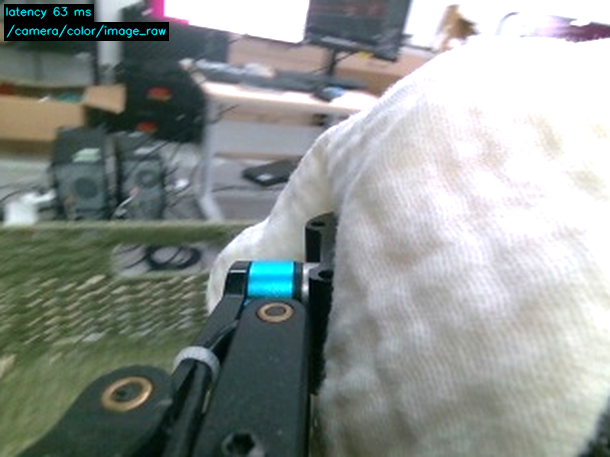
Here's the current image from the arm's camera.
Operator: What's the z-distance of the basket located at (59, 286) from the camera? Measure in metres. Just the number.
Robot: 0.32
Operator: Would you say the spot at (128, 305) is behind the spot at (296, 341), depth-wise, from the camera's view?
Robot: yes
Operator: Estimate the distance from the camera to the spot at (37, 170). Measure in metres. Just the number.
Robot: 2.10
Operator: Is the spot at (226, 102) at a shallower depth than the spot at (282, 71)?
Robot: yes
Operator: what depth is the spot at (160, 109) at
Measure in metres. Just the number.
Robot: 2.58
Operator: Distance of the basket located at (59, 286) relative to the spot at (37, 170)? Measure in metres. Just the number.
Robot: 2.16
